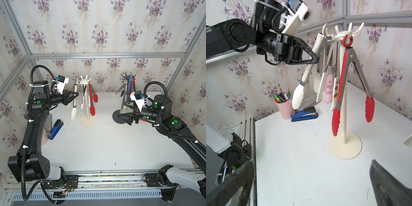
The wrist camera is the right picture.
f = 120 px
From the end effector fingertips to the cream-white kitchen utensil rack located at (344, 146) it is 44.4 cm.
